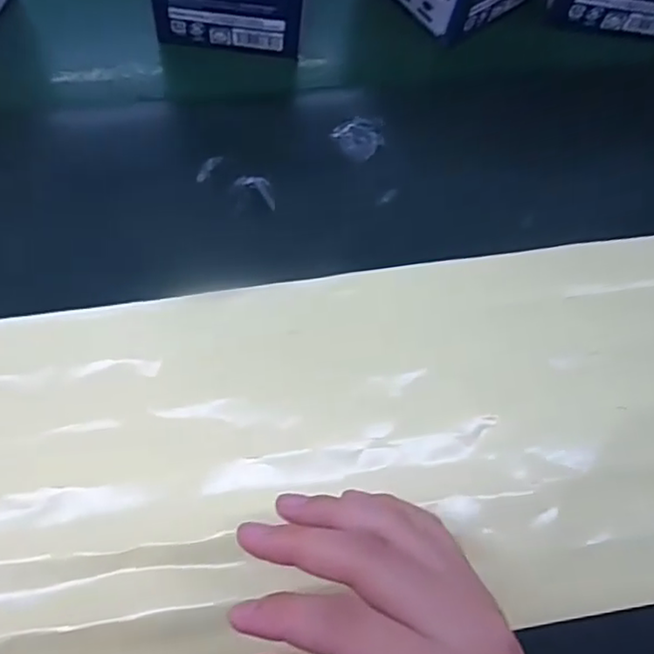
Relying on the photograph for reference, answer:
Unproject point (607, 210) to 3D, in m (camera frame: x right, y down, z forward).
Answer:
(0.212, -0.088, 0.506)

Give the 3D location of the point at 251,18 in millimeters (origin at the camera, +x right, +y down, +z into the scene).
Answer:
(-42, -165, 343)

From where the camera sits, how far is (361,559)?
0.209 meters

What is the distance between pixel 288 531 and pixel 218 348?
0.105 meters

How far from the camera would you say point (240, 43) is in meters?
0.358

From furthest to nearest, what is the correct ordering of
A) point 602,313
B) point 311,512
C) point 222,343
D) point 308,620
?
point 602,313 → point 222,343 → point 311,512 → point 308,620

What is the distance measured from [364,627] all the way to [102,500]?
0.439 ft

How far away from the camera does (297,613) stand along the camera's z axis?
196 mm

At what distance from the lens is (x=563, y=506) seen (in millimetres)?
284

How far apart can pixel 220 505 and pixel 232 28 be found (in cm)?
25.1

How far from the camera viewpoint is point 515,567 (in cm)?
26.9

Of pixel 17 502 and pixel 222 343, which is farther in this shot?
pixel 222 343

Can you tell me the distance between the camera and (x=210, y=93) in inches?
14.88

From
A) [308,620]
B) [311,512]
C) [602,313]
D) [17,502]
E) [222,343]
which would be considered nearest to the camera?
[308,620]

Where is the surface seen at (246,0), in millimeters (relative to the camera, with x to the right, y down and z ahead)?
(-43, -169, 331)

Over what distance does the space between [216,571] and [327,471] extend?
0.061 meters

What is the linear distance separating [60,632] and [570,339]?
1.131 feet

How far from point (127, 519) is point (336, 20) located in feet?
1.138

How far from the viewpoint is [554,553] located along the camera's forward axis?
276mm

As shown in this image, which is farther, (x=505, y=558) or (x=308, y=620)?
(x=505, y=558)

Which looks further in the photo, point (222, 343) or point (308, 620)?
point (222, 343)

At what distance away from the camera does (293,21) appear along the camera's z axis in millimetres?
344

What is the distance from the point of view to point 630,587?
0.902 ft
